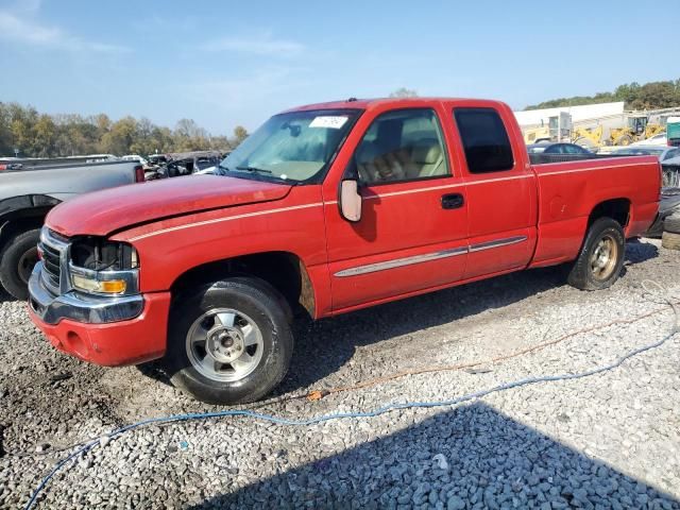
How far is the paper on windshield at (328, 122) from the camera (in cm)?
388.7
